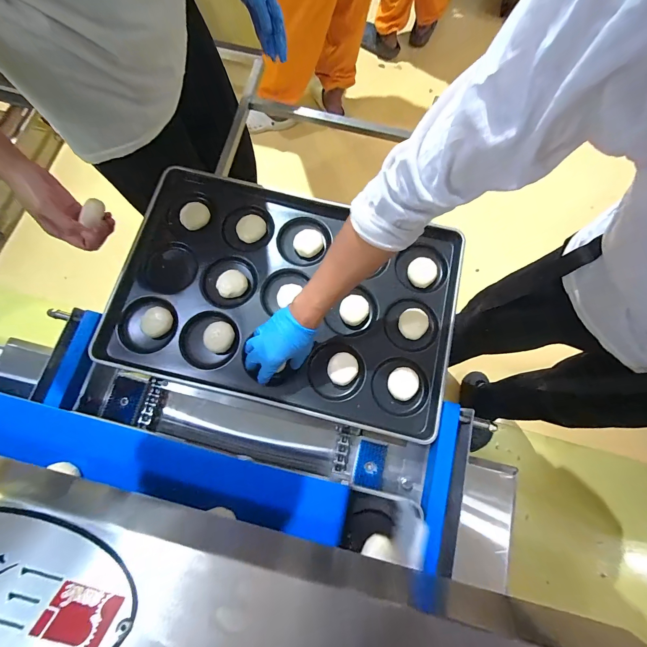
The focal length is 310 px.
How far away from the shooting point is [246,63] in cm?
151.0

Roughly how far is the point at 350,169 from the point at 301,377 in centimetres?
142.8

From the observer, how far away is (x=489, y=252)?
4.471 ft

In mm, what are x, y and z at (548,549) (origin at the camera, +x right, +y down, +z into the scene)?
(899, 902, 1233)

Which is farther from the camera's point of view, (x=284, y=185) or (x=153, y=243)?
(x=284, y=185)

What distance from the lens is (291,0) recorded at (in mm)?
959

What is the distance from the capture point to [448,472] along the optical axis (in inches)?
19.20

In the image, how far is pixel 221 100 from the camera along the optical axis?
2.097ft

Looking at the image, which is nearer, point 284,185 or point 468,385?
point 468,385

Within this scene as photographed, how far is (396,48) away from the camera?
1745 millimetres

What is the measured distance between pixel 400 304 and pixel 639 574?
1658 mm

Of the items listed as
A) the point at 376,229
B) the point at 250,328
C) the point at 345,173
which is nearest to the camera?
the point at 376,229

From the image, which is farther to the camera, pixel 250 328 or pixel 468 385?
pixel 468 385

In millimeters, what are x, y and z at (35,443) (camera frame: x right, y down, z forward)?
(-425, 177, 455)

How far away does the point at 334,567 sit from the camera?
269mm

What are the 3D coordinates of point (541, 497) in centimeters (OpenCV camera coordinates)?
(89.8, 71.8, 126.9)

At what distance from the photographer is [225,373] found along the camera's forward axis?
538mm

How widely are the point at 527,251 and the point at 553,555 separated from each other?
1232mm

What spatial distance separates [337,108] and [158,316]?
1.616 metres

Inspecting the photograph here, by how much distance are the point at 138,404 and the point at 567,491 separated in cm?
162.3

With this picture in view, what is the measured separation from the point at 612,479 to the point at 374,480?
1.403 m

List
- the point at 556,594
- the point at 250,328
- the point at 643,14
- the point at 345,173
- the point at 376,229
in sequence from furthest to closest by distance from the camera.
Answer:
the point at 345,173 → the point at 556,594 → the point at 250,328 → the point at 376,229 → the point at 643,14

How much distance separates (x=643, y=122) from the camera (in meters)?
0.180
